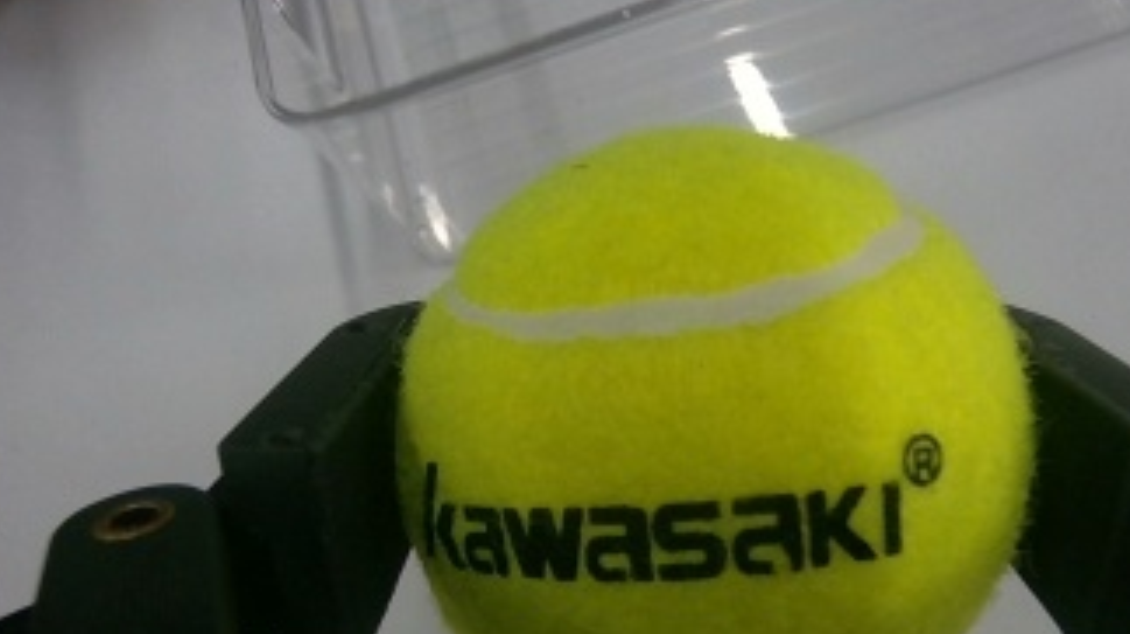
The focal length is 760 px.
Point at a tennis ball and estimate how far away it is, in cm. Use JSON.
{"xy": [715, 439], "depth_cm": 6.5}
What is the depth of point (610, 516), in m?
0.066
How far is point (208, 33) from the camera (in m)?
0.248
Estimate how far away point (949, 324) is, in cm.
7.2
